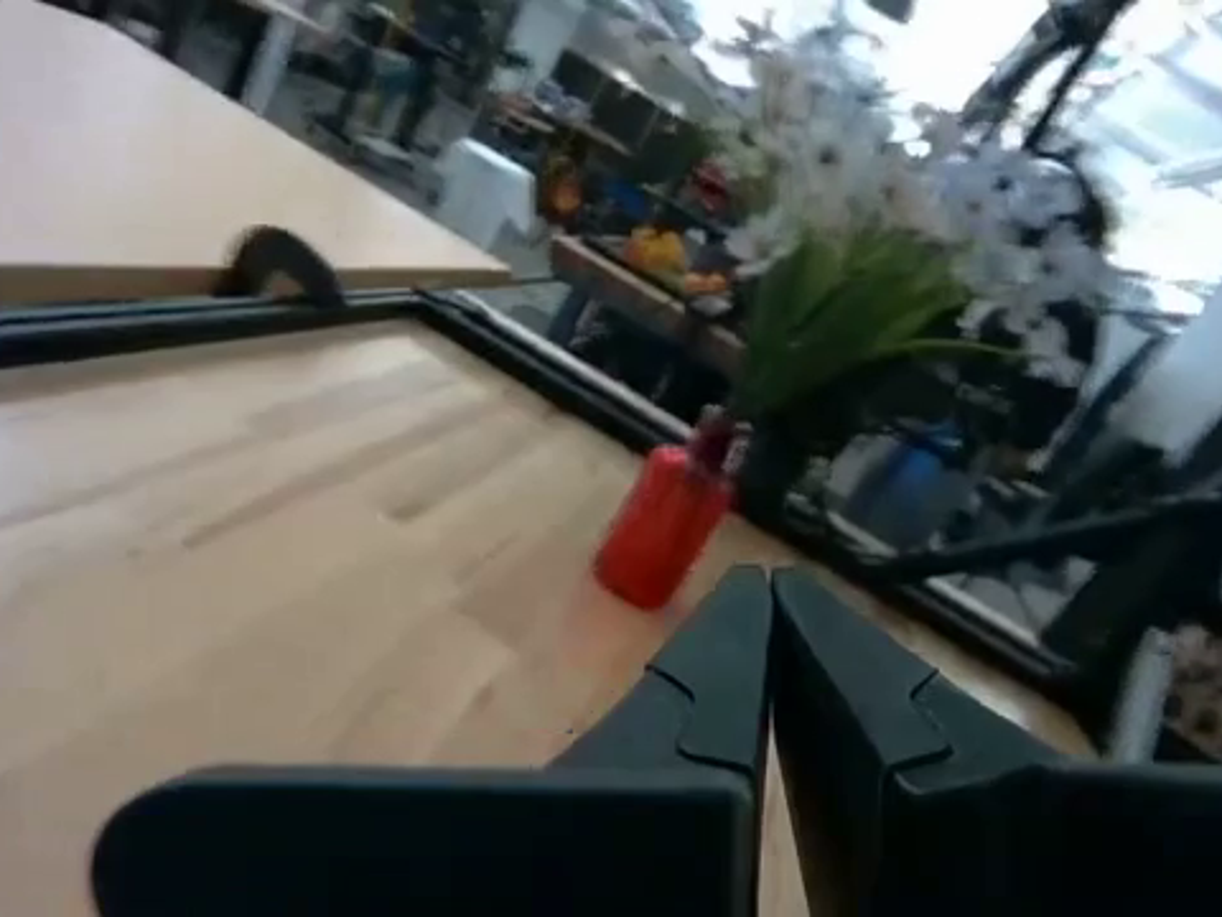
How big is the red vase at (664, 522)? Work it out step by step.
Actual size ≈ 12.6 cm
Edge pixels: (623, 599), (721, 420)
Apparent size = sqrt((721 - 623)^2 + (599 - 420)^2) = 204 px
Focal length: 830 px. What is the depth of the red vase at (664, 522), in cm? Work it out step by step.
Distance from the camera = focal length * actual size / apparent size = 830 * 12.6 / 204 = 51.3 cm
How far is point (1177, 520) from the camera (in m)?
0.706
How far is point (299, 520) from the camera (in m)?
0.407
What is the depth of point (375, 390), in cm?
58.4
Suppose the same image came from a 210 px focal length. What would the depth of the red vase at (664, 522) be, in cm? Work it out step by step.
Distance from the camera = focal length * actual size / apparent size = 210 * 12.6 / 204 = 13.0 cm
